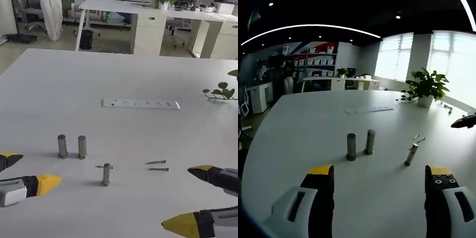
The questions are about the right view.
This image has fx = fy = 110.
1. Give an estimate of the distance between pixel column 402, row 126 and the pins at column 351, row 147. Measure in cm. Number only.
29
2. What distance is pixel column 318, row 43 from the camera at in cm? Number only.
415
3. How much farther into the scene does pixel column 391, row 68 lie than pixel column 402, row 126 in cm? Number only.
289
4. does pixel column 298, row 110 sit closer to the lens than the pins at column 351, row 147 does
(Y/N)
N
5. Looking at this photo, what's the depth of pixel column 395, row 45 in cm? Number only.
294
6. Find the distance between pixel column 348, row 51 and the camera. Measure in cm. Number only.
473
